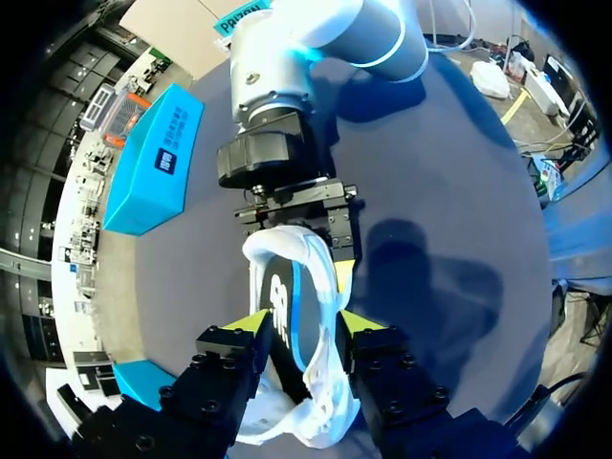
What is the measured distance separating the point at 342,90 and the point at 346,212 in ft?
0.846

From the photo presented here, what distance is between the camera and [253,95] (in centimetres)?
15.6

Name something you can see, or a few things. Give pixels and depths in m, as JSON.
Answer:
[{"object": "white shoe", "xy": [322, 287], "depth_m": 0.159}]

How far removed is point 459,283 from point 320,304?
0.167 m

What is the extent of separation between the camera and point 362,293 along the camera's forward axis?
0.224 metres

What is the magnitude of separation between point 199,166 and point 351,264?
1.322 ft

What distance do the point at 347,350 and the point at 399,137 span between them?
26.8 cm

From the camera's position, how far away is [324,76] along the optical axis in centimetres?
31.0

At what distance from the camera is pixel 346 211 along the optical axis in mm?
184

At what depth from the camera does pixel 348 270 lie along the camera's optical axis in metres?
0.184

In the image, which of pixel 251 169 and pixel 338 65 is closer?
pixel 251 169

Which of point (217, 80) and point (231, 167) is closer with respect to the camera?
point (231, 167)

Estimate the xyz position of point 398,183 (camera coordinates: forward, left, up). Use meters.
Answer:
(0.229, -0.118, 0.064)

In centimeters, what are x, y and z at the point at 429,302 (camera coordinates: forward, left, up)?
(19.0, -14.3, -7.8)

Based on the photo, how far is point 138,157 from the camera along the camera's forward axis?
50.0 cm

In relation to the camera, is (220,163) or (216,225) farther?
(216,225)

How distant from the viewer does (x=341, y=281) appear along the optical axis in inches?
7.37

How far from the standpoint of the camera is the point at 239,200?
326 mm
